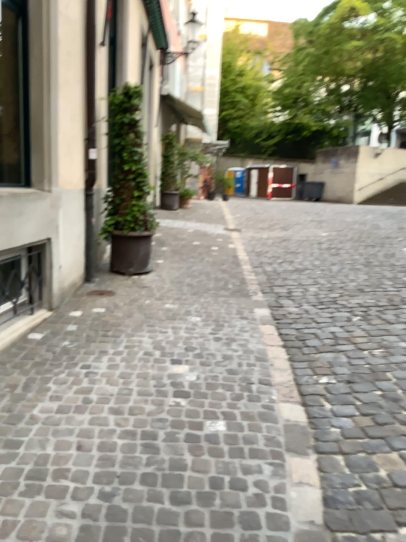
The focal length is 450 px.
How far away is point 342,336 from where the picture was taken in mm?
3730

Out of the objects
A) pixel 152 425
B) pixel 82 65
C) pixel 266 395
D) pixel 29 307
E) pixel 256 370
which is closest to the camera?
pixel 152 425

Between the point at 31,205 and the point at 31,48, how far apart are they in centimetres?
129

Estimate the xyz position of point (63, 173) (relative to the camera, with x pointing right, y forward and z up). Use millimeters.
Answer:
(-1229, 3900, 837)

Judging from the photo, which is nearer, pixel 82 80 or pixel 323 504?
pixel 323 504

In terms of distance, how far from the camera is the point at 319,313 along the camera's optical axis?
14.1ft

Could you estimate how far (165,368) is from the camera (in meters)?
2.99

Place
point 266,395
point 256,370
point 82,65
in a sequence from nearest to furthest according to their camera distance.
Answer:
point 266,395 < point 256,370 < point 82,65

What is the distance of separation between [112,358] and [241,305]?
1702 mm

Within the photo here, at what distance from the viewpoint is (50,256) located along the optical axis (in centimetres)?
385

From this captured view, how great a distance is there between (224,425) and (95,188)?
3266 mm

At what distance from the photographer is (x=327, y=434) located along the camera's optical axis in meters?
2.40

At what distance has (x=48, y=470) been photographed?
1995 mm

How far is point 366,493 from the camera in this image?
1.98 meters

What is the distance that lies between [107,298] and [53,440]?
2213mm

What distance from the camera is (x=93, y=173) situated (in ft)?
15.7

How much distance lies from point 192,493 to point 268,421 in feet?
2.35

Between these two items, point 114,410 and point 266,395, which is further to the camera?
point 266,395

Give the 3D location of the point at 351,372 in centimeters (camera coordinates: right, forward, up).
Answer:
(102, 310, -72)

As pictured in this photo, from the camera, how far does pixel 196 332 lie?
11.9 ft

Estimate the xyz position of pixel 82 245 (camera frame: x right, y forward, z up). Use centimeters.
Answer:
(-121, 445, 24)

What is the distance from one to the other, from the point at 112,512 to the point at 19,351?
1.66 metres

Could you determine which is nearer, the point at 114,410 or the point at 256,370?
the point at 114,410
